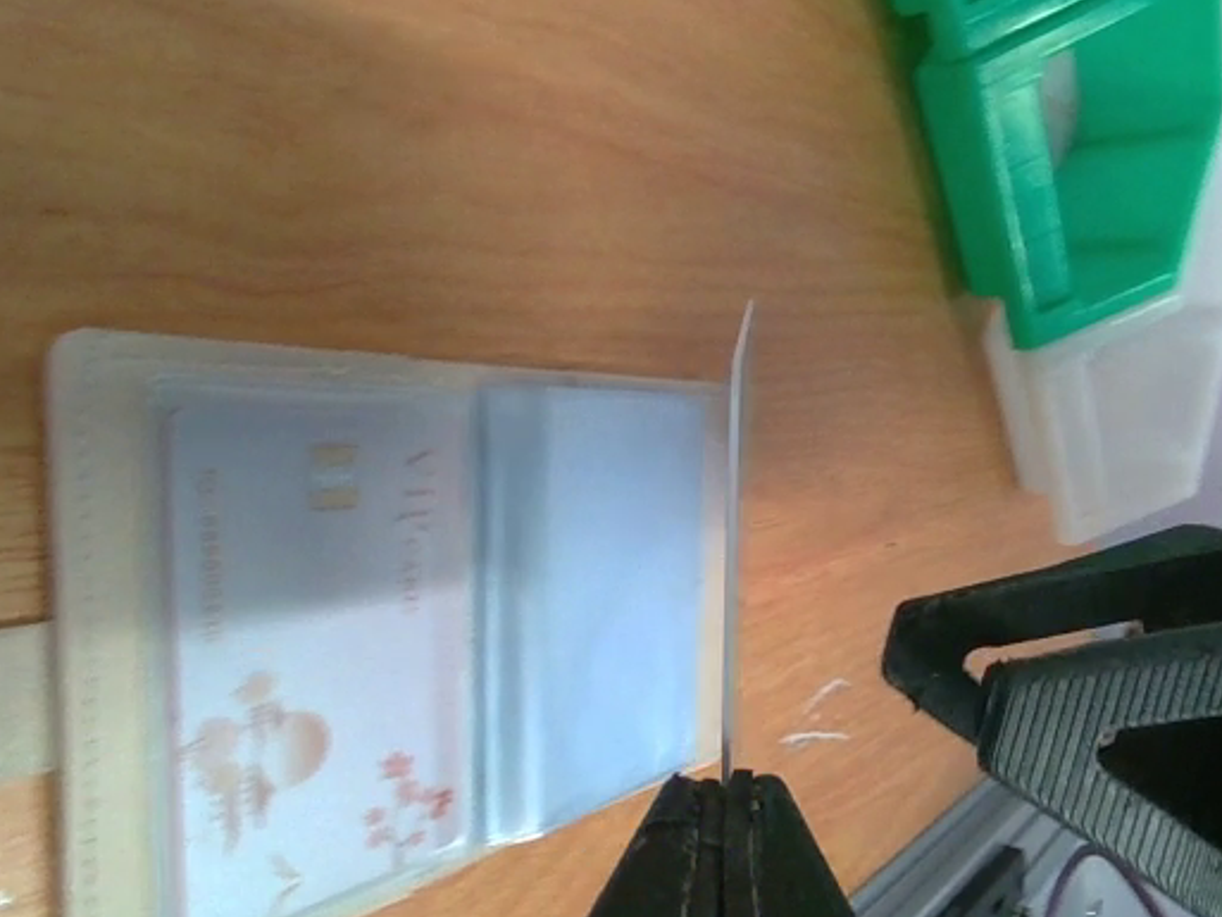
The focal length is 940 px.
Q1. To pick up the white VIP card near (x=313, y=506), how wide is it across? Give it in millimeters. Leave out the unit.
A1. 55

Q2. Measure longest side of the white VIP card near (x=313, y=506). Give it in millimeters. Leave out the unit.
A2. 88

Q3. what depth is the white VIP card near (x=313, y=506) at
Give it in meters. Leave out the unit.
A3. 0.156

